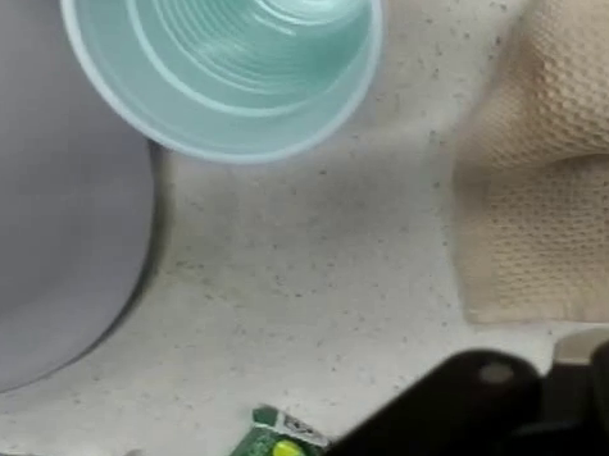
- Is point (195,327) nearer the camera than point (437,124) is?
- Nope.
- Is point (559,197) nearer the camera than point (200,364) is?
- Yep.
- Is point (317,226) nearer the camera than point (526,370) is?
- Nope.
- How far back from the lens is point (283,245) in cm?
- Approximately 45.7 centimetres.
